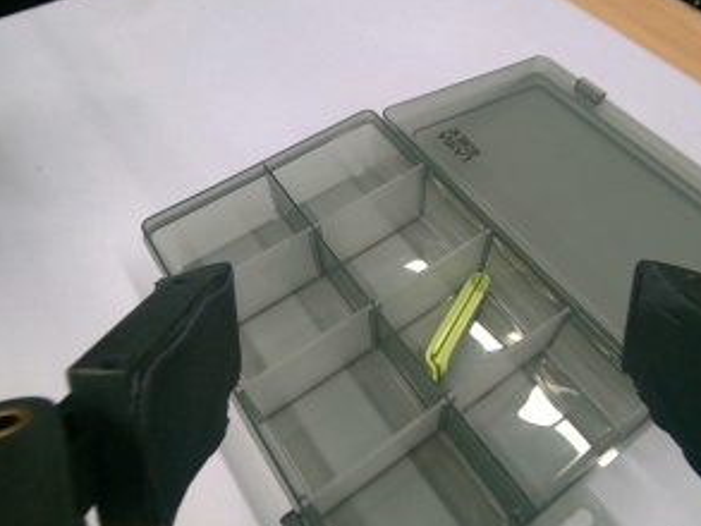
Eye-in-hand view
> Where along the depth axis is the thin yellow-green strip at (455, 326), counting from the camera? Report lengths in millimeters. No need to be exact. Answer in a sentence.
The depth is 239 mm.
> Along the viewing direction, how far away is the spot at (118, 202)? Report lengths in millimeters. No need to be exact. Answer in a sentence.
I'd say 309 mm.
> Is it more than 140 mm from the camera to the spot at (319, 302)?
yes
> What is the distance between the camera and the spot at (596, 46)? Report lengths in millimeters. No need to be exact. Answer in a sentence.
Its depth is about 354 mm.
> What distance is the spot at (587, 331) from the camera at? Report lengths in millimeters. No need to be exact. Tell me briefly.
Around 203 mm.
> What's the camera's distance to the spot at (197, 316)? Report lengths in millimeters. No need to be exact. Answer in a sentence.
I'd say 75 mm.
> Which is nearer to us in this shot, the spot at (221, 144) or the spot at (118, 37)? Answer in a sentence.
The spot at (221, 144) is nearer.
